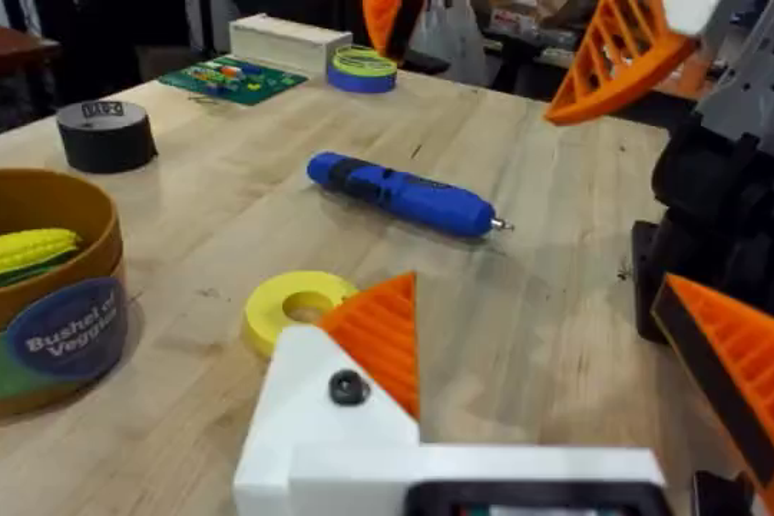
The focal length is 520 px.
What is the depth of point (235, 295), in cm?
41.5
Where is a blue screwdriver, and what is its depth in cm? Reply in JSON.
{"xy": [407, 194], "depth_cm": 51.7}
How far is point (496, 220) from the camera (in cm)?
52.3
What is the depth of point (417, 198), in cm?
51.4
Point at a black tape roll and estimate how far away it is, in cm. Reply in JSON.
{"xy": [105, 132], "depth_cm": 52.4}
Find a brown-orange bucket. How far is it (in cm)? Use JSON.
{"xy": [48, 310], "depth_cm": 27.1}
